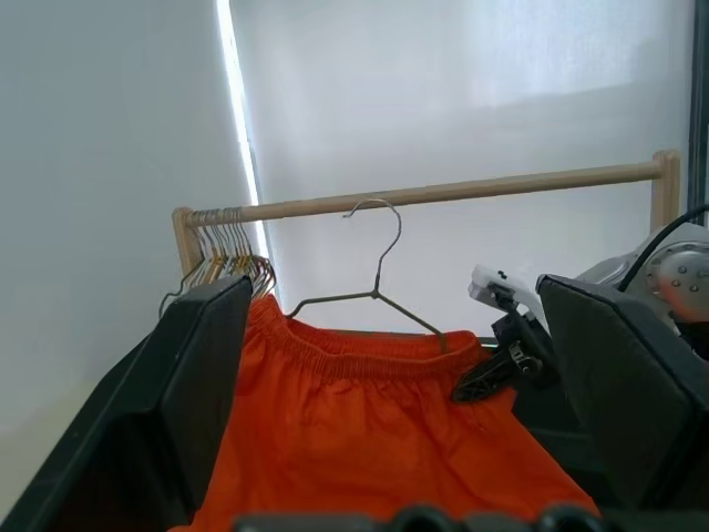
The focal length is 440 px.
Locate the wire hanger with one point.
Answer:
(374, 293)

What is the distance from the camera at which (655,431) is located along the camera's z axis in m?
0.067

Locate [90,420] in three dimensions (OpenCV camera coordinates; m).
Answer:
(-0.038, 0.023, 0.063)

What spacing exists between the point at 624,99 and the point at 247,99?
33.99 inches

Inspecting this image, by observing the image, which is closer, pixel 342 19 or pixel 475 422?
pixel 475 422

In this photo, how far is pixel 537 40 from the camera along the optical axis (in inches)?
35.19

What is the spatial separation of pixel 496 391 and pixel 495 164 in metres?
0.721

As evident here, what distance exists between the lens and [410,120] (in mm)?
1013

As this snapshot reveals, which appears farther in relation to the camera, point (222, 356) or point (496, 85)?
point (496, 85)

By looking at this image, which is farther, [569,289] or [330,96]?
[330,96]

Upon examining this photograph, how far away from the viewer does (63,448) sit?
2.40 inches

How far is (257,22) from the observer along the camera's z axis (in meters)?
1.067

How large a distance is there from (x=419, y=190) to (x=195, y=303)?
27.70 inches

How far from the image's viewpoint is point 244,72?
1114 mm

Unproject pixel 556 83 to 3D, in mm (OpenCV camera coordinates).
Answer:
(419, -377, 903)

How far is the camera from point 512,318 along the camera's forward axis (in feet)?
1.197

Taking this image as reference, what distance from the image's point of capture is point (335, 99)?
1055mm

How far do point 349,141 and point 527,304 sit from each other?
2.611ft
